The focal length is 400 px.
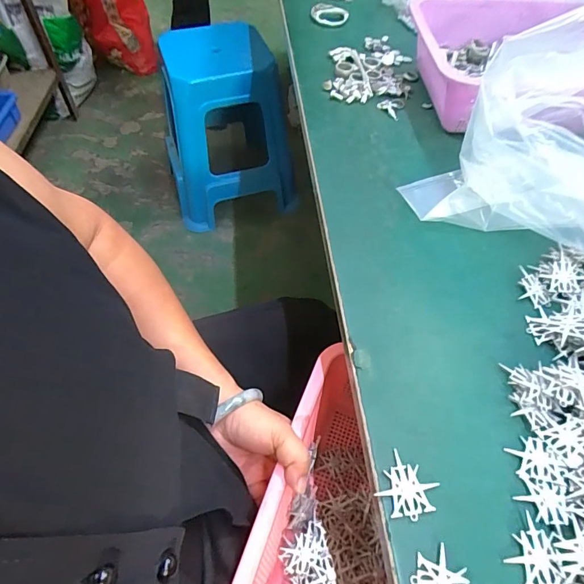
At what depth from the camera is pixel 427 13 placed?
535mm

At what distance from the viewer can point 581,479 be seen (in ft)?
0.857

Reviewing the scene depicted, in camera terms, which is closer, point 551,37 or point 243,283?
point 551,37

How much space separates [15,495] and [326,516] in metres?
0.305

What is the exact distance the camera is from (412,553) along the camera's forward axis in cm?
24.6

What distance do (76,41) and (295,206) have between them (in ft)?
3.311

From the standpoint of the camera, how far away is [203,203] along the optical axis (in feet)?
4.227

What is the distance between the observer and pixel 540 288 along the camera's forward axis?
1.174 feet

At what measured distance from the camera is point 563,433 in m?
0.279

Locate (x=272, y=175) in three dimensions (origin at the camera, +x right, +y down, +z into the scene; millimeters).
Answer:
(-62, -371, 1282)

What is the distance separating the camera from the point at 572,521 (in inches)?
9.92

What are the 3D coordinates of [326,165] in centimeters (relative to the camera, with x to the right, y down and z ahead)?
(3.9, -14.1, 44.7)

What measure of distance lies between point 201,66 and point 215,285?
0.609 metres

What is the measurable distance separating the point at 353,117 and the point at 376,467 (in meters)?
0.409

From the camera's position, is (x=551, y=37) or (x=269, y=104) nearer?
(x=551, y=37)

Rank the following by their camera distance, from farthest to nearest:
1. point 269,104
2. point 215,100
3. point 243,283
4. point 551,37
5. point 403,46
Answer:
point 243,283 → point 269,104 → point 215,100 → point 403,46 → point 551,37

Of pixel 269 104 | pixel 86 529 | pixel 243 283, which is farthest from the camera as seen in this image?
pixel 243 283

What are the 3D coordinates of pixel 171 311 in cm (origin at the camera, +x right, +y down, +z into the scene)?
(-10.6, 1.7, 35.3)

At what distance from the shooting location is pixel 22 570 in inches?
5.21

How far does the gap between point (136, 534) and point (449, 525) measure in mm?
191

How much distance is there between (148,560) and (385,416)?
0.597 feet

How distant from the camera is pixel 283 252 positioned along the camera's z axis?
1.343 metres

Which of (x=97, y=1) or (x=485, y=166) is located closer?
(x=485, y=166)
